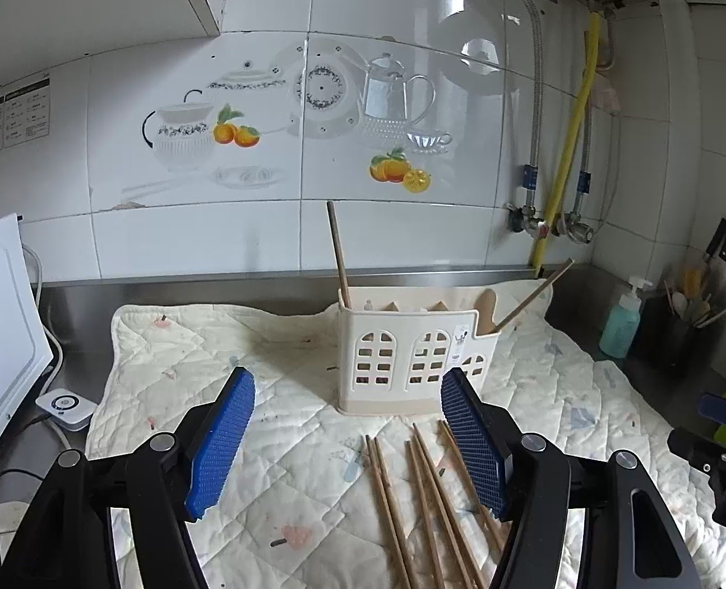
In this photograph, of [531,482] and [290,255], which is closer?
[531,482]

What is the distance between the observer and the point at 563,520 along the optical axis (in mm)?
50

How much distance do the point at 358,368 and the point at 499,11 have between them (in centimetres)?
62.2

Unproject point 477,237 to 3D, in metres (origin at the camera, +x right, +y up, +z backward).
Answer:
(0.203, 0.099, -0.581)

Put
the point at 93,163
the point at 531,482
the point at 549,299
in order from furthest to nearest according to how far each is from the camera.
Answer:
the point at 549,299, the point at 93,163, the point at 531,482

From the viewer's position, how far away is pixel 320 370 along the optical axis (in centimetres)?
47.8

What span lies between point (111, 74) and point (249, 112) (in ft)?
0.755

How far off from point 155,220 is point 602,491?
0.538m

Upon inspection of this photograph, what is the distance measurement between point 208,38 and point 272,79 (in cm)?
11.7

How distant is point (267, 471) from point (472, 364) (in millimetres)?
265

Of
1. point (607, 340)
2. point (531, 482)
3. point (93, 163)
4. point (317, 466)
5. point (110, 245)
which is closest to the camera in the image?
point (531, 482)

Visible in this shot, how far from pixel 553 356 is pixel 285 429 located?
1.485ft

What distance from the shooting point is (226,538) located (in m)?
0.227

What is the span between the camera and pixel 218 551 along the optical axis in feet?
0.701

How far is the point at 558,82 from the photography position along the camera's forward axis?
1.610 ft

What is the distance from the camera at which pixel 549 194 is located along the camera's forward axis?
0.582 metres

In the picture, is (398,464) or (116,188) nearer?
(398,464)

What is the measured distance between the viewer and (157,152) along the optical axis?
15.34 inches

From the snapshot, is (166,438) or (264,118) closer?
(166,438)

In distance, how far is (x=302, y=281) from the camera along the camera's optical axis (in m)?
0.503

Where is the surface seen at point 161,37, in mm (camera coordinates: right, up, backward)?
(-266, 342, -304)

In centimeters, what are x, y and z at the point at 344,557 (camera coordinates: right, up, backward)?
(-1.3, -22.3, -23.0)

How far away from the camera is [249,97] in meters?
0.395
